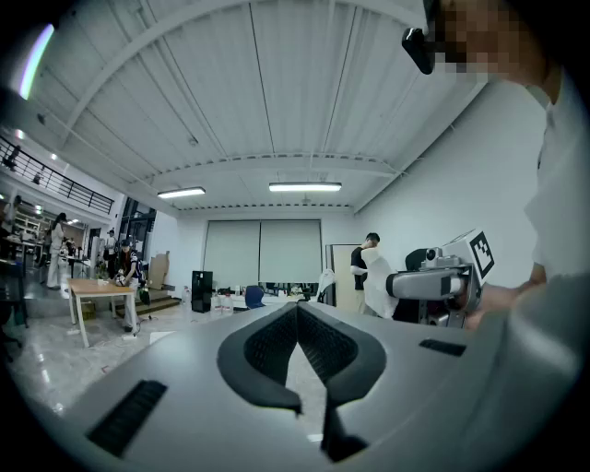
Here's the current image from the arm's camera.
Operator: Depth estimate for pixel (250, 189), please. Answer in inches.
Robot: 119
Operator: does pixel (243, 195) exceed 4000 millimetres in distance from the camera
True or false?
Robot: false
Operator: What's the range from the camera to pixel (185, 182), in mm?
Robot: 2503
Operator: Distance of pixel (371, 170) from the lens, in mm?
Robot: 2030
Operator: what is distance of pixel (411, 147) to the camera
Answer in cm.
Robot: 152
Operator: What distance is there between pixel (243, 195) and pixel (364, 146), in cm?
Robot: 284
